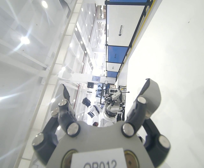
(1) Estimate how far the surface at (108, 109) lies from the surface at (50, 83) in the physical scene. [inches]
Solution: 261.1in
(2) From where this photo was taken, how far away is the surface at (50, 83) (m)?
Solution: 5.524m
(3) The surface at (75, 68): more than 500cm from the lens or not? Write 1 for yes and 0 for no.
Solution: 1
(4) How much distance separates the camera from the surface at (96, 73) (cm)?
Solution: 610.0cm
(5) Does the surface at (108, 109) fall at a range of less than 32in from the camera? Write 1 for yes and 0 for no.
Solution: 1
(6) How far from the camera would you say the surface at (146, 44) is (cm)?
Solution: 40.6cm
